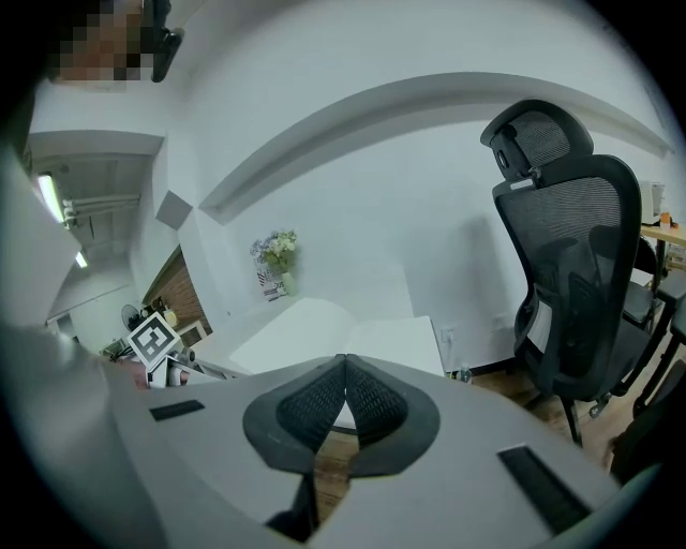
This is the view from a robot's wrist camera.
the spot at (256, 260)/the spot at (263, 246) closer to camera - the spot at (263, 246)
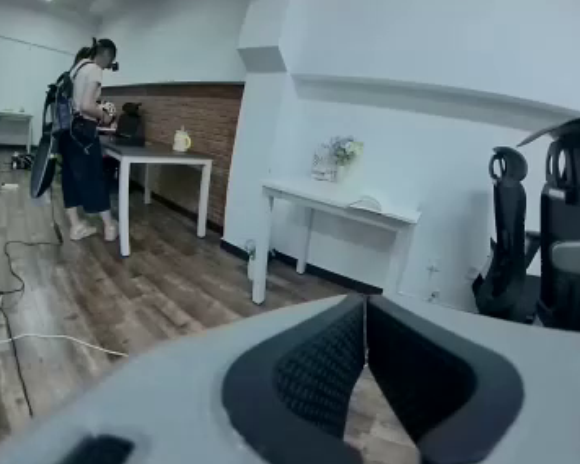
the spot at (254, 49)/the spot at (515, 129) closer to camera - the spot at (515, 129)
